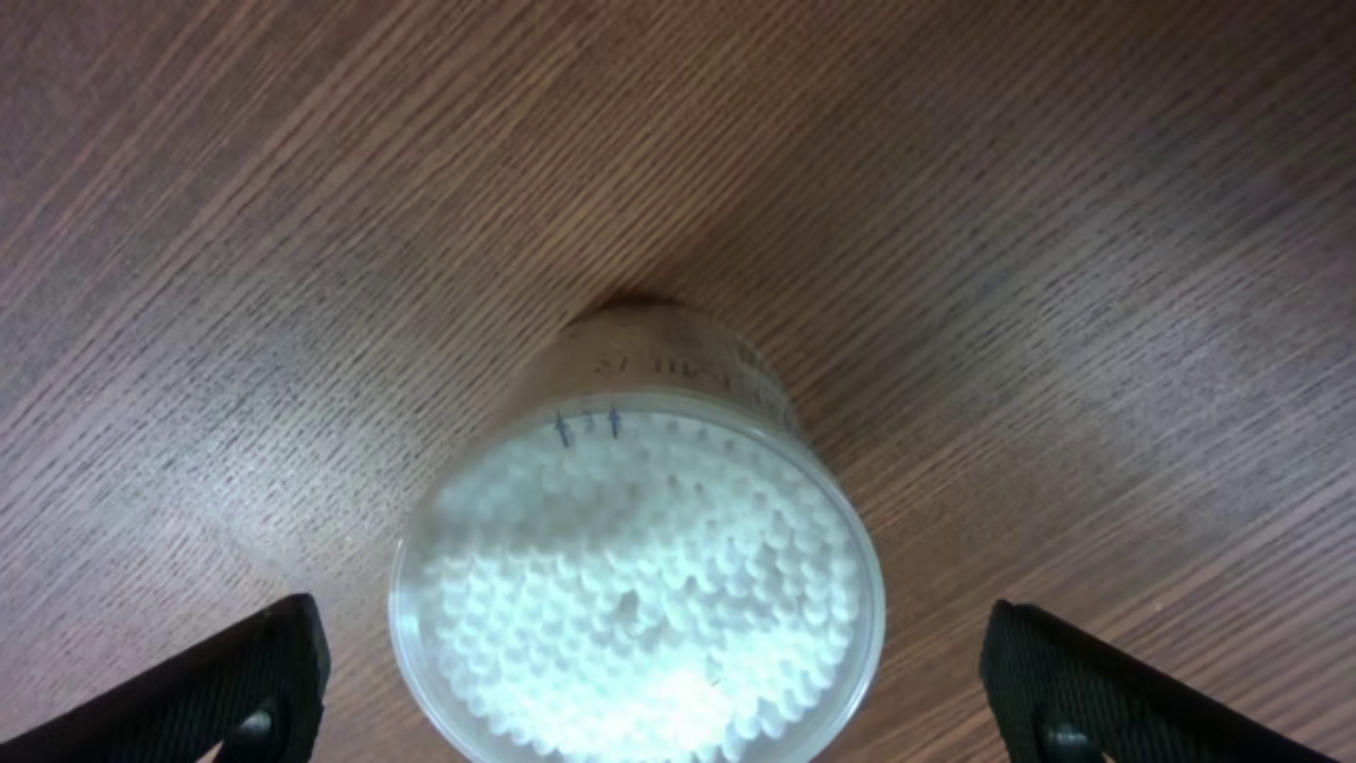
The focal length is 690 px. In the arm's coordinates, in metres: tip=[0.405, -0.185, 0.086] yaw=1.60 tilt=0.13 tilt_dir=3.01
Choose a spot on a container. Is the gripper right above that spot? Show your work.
Container: pixel (638, 586)
Spot straight below the gripper: (668, 560)
Offset right in the picture ≈ -0.005 m
Offset up in the picture ≈ -0.006 m
Picture right, in the arm's axes = (cos(yaw), sin(yaw)) = (cos(1.60), sin(1.60)) = (-0.029, 1.000)
Picture up, in the arm's axes = (-sin(yaw), cos(yaw)) = (-1.000, -0.029)
Move = offset right * picture right + offset up * picture up = -0.005 * (-0.029, 1.000) + (-0.006) * (-1.000, -0.029) = (0.006, -0.005) m
Goal = tip + move = (0.405, -0.185) + (0.006, -0.005) = (0.411, -0.190) m
Distance to move = sqrt(0.006^2 + (-0.005)^2) = 0.008 m
Lined up (within 0.02 m)? 0.008 < 0.02, so yes
